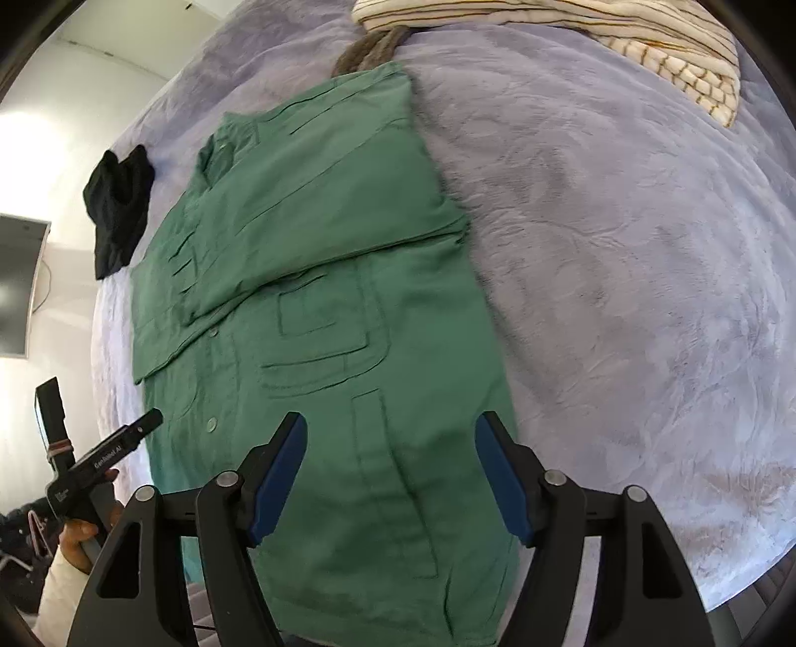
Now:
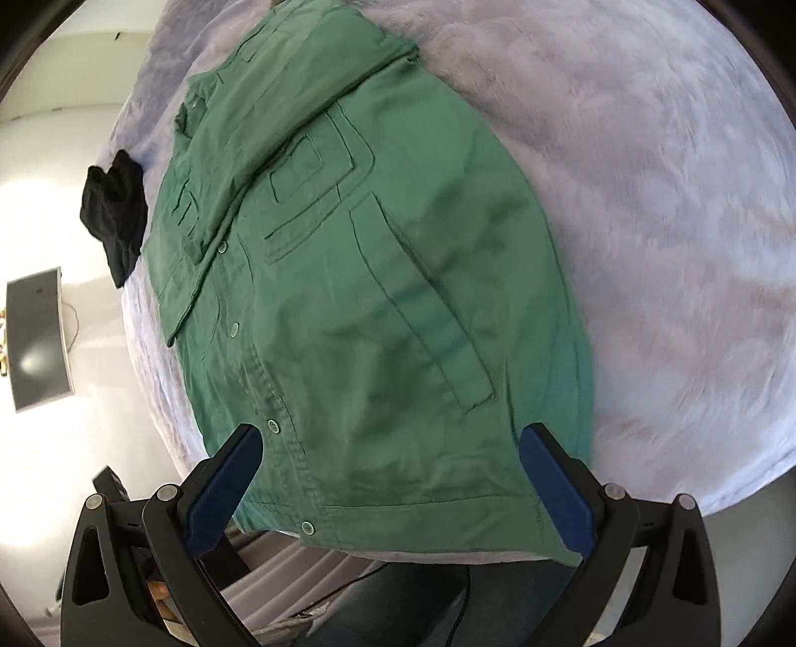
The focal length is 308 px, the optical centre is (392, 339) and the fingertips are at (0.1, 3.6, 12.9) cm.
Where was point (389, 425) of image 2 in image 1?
[347, 569]
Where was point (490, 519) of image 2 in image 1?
[414, 644]
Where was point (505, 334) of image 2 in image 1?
[459, 547]
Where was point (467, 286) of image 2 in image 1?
[440, 504]
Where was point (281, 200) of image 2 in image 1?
[286, 333]
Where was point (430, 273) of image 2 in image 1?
[412, 487]
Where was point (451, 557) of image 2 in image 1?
out of view
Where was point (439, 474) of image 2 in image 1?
[380, 611]
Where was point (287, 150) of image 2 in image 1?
[303, 279]
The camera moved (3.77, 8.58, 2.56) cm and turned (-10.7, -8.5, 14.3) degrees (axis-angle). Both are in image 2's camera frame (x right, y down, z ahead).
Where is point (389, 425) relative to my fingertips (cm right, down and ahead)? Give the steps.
Same point in image 1: (347, 569)
Lens distortion: too large to triangulate
Estimated depth ≈ 19.4 cm
Right of the camera ≈ -0.2 cm
Down from the camera ≈ 5.6 cm
Offset = (right, down, depth) − fingertips = (-0.2, 5.6, 19.4) − (0.1, 3.6, 12.9) = (-0.3, 2.0, 6.5) cm
Would the fingertips close on that exact spot? no
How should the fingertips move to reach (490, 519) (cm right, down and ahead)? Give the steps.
Same point in image 1: (414, 644)
Lens distortion: too large to triangulate
Estimated depth ≈ 15.8 cm
Right of the camera ≈ 6.0 cm
Down from the camera ≈ 11.0 cm
Offset = (right, down, depth) − fingertips = (6.0, 11.0, 15.8) − (0.1, 3.6, 12.9) = (5.9, 7.4, 2.9) cm
Would the fingertips close on that exact spot? no
